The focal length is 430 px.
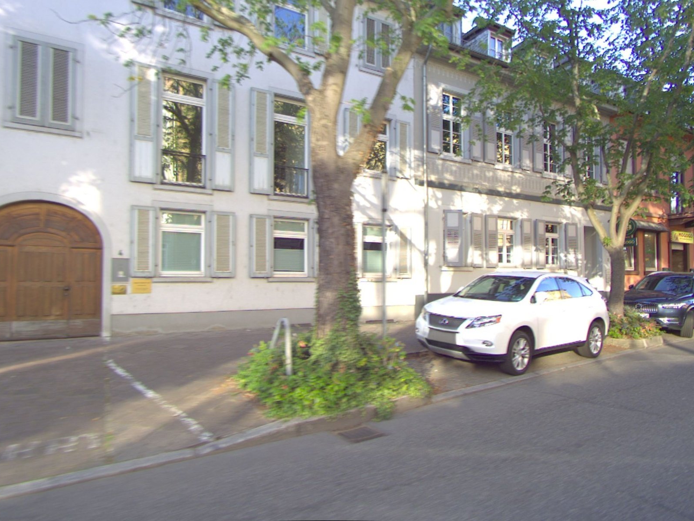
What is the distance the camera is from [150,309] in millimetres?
9521

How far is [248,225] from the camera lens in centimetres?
1067

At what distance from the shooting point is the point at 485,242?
49.3 ft

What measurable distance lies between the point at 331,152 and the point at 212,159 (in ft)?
18.7

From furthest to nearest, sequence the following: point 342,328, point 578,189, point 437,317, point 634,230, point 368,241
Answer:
point 634,230
point 368,241
point 578,189
point 437,317
point 342,328

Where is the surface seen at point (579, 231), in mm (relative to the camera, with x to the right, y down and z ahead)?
(9556, -1134, 17996)

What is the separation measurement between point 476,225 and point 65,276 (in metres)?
12.1

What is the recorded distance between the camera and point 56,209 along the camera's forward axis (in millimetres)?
8768

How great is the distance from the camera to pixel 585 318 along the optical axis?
350 inches

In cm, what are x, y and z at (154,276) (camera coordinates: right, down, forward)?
(-437, 35, 952)

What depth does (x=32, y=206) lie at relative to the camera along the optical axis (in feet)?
28.1

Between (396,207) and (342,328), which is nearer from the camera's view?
(342,328)

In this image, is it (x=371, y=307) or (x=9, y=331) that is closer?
(x=9, y=331)

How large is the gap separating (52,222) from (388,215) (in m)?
8.61

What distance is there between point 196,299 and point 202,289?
0.27 metres

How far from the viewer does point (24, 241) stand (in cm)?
850

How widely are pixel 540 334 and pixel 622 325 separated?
436 centimetres

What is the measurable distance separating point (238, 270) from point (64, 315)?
3.82m

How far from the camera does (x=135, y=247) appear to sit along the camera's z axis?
9.34m

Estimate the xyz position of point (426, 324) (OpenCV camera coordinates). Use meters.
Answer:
(1.42, 1.10, 7.75)

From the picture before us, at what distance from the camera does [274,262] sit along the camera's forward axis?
11.3 metres

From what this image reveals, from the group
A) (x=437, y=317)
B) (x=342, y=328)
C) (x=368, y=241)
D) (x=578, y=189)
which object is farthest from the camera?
(x=368, y=241)

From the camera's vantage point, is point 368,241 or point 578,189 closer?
point 578,189
